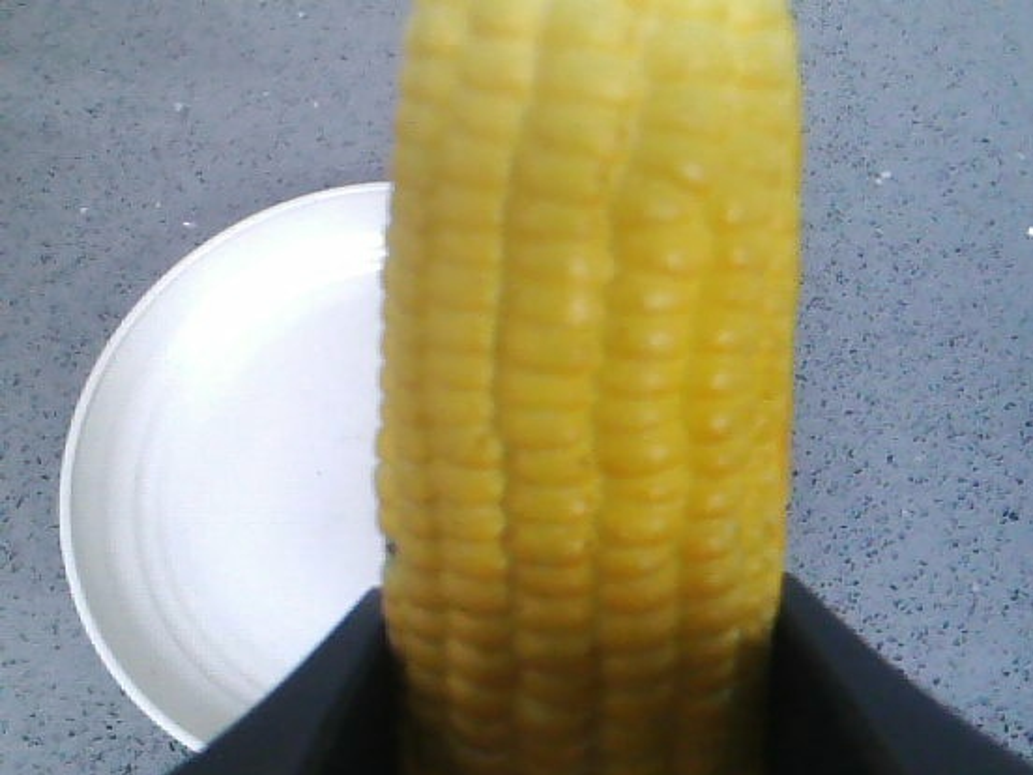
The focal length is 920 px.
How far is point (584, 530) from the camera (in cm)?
9.1
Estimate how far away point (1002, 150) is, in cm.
36.6
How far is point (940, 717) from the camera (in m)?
0.08
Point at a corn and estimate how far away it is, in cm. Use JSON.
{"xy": [592, 276], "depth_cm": 8.7}
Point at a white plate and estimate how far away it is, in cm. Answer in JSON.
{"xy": [221, 541], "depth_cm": 30.3}
